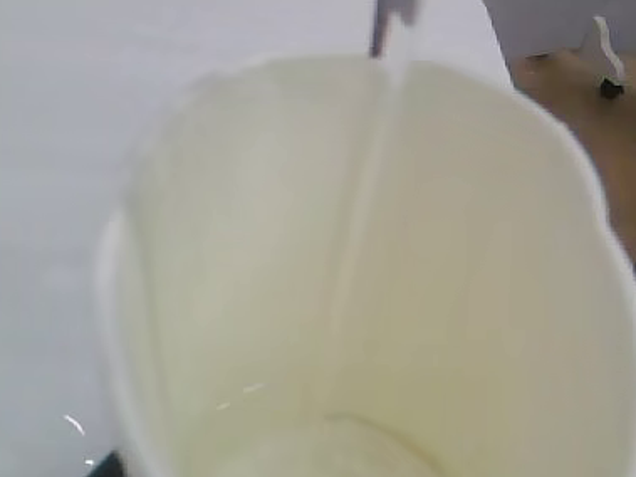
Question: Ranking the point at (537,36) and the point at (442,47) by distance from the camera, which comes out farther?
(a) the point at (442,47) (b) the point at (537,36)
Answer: (b) the point at (537,36)

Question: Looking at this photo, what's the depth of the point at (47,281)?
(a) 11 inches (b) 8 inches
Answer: (a) 11 inches

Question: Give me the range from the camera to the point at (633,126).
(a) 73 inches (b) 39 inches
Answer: (a) 73 inches

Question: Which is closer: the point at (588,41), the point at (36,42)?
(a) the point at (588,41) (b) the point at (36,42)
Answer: (b) the point at (36,42)

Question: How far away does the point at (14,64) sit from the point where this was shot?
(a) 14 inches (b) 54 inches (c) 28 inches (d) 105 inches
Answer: (a) 14 inches

